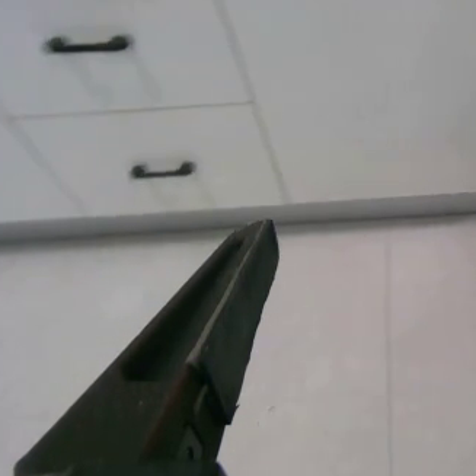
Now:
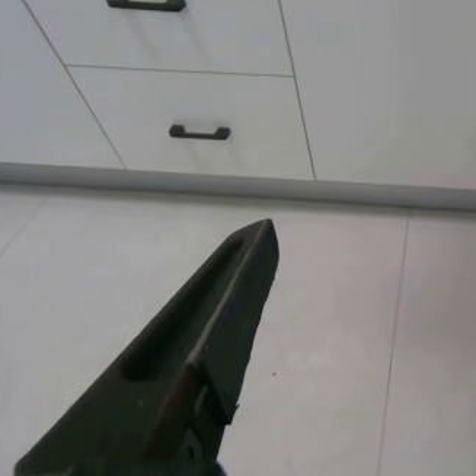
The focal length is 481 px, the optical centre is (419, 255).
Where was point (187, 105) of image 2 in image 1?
[143, 144]
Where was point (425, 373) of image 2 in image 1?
[426, 386]
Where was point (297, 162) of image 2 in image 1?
[267, 188]
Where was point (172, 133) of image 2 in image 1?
[133, 174]
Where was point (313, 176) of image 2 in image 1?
[286, 200]
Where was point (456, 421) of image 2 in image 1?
[463, 430]
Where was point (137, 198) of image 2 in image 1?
[105, 245]
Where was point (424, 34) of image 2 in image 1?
[381, 45]
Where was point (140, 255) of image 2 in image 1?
[116, 303]
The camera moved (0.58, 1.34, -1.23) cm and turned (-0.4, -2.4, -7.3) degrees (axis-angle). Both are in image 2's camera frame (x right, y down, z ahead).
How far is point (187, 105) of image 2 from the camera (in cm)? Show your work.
In image 1: (143, 144)
Lens distortion: small
Corrected for the turn = (143, 144) rotated by (0.4, 2.4, 7.3) degrees = (185, 111)
Parallax in y = 111 - 105 = 6 px, too small to triangulate
Estimated depth: about 77.8 cm
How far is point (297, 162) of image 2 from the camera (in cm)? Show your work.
In image 1: (267, 188)
Lens distortion: small
Corrected for the turn = (267, 188) rotated by (0.4, 2.4, 7.3) degrees = (298, 168)
Parallax in y = 168 - 162 = 6 px, too small to triangulate
Estimated depth: about 85.9 cm
